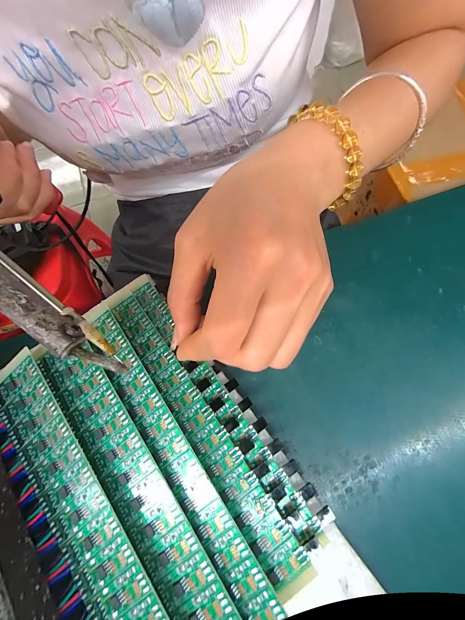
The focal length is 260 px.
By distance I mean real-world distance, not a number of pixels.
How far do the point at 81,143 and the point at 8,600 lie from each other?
0.863 ft

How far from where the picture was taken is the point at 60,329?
0.344ft

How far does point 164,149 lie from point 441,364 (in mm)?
244

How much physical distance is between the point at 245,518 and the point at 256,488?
0.013 meters

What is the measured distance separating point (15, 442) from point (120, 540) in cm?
7.3

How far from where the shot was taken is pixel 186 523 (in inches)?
4.47

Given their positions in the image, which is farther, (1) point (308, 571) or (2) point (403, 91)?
(2) point (403, 91)

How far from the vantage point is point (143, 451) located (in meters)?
0.123

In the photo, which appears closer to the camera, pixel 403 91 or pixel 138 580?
pixel 138 580

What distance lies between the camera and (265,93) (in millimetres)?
181

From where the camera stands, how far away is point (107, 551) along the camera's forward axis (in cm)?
11.2

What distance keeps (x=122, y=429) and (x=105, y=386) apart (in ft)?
0.075

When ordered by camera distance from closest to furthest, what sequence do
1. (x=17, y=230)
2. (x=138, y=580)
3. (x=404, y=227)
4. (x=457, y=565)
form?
(x=138, y=580) → (x=457, y=565) → (x=404, y=227) → (x=17, y=230)

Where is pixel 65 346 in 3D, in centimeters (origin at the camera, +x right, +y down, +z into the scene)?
(-6.6, 1.4, 10.4)

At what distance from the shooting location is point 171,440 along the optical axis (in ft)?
0.413

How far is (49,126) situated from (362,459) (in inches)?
12.08

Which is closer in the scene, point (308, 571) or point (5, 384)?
point (308, 571)

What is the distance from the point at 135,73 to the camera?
16.5 cm

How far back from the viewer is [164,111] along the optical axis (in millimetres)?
180

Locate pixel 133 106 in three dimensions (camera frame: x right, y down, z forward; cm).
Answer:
(-6.8, -14.0, 18.1)

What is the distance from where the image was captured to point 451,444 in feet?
0.466

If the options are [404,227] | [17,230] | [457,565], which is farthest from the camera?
[17,230]

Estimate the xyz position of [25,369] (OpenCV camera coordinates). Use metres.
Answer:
(-0.108, 0.031, 0.138)
